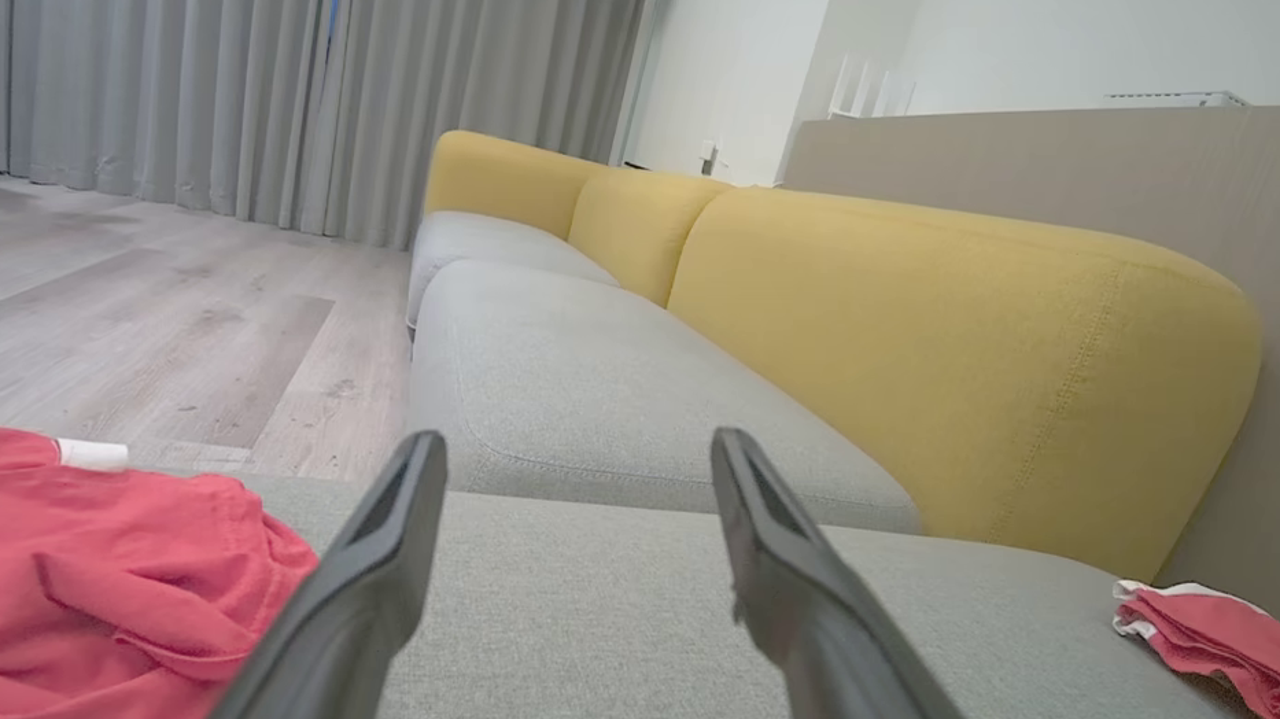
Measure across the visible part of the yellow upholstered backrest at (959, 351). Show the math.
Actual size ≈ 41.1 cm
Edge pixels: (923, 519), (988, 217)
Size in the image = √((988 - 923)² + (519 - 217)²) = 309 px
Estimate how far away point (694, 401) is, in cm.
82.5
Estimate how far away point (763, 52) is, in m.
2.09
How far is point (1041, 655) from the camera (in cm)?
40.8
